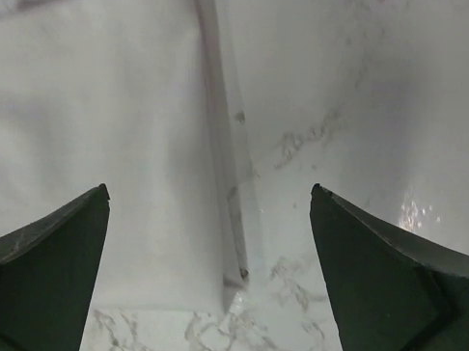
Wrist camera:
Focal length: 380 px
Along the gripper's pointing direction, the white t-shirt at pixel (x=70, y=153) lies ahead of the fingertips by 5.7 centimeters.
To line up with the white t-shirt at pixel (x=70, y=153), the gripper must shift left.
